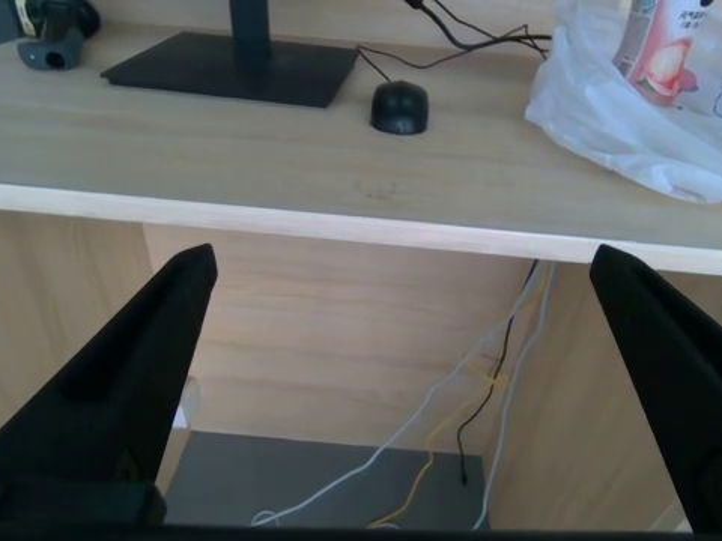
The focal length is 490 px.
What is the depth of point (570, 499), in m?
0.711
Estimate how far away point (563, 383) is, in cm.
76.1
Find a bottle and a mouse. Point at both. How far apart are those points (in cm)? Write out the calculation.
Bottle: pixel (664, 21), depth ≈ 39.4 cm
Mouse: pixel (399, 104), depth ≈ 41.0 cm
Difference across the image ≈ 22.4 cm
Depth difference = 41.0 − 39.4 = 1.6 cm
Distance = √(difference across the image² + depth difference²) = √(22.4² + 1.6²) = 22.5 cm
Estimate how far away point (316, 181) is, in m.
0.329
